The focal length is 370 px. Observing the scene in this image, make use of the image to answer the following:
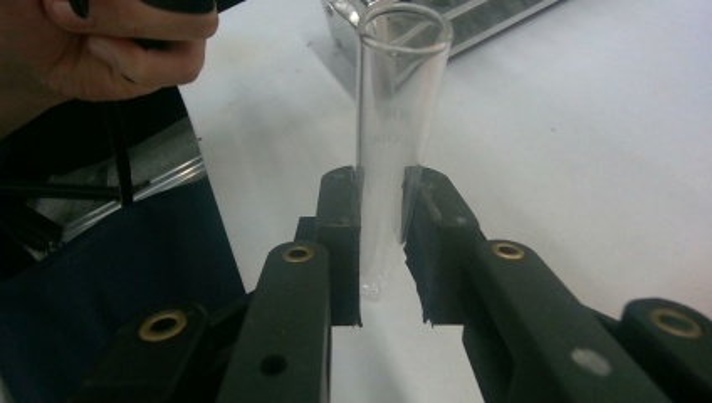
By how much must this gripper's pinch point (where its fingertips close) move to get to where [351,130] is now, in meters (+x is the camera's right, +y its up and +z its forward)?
(-0.011, 0.058, 0.154)

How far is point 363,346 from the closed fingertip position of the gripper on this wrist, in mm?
93

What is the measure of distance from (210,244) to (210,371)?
10.67 inches

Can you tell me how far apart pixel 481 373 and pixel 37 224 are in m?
1.503

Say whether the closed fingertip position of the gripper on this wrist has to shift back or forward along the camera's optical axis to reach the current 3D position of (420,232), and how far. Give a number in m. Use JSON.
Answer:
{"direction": "back", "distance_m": 0.027}

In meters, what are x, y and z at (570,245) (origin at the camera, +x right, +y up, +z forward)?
(0.108, -0.023, 0.183)

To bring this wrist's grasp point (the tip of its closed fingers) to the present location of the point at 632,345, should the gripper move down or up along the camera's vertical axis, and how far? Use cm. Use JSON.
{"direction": "down", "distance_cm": 1.6}

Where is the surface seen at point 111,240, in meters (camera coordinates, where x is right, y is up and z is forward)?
(-0.211, -0.035, 0.314)

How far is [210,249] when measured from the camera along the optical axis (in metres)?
0.310

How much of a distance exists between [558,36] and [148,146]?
4.522ft

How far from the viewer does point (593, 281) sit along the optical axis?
0.561ft

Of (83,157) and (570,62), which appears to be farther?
(83,157)

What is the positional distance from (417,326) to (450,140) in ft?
0.404

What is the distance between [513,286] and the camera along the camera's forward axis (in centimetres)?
6.4

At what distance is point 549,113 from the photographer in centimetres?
23.4

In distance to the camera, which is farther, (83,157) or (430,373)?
(83,157)

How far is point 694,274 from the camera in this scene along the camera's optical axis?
0.163m

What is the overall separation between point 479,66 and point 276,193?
0.582ft

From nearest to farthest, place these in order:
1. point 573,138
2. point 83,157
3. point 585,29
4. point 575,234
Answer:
point 575,234 → point 573,138 → point 585,29 → point 83,157

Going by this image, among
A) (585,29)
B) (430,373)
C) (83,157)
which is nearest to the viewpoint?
(430,373)

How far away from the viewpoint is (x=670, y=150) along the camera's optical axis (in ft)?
0.656

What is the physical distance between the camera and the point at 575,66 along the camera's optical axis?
25.2 centimetres

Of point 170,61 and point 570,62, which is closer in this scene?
point 170,61

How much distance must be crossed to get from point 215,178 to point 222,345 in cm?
22.6

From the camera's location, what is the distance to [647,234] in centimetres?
17.7

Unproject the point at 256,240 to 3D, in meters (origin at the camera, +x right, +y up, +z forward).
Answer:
(-0.063, -0.025, 0.231)

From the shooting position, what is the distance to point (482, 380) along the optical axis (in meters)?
0.071
